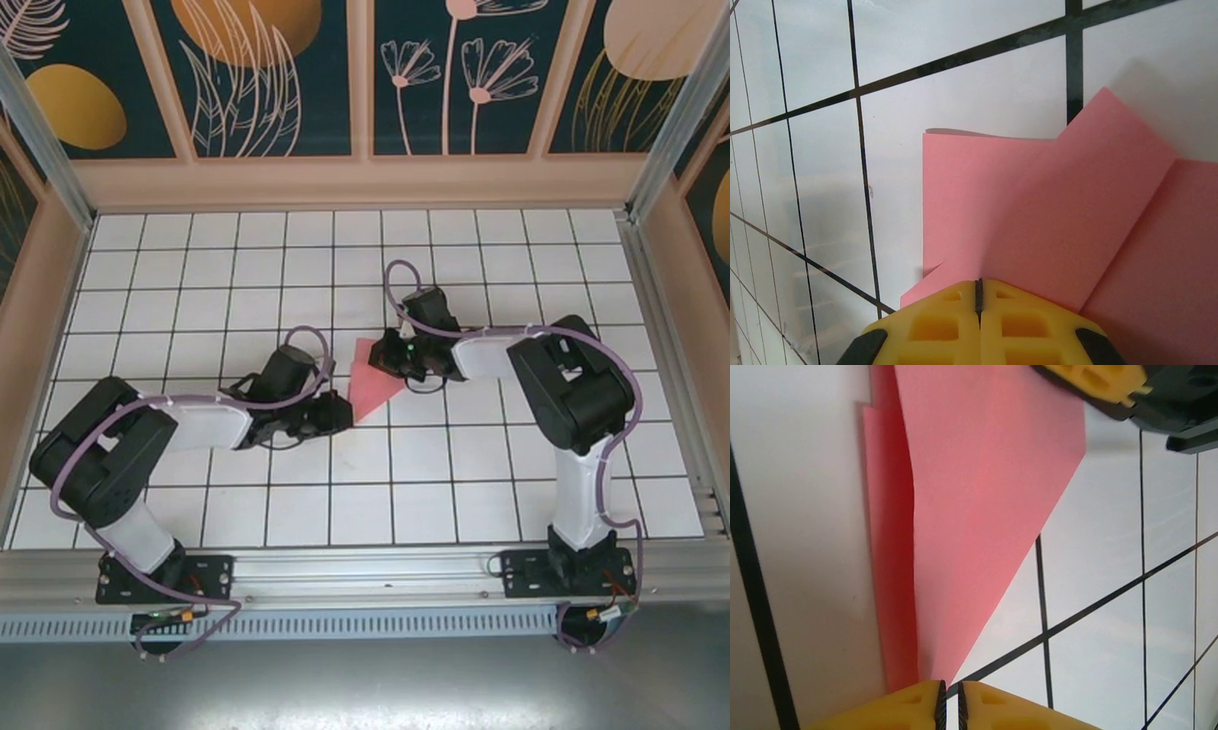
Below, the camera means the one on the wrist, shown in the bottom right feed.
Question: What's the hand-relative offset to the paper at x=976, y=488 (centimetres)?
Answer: Right: 0.8 cm, up: 4.6 cm, forward: 4.4 cm.

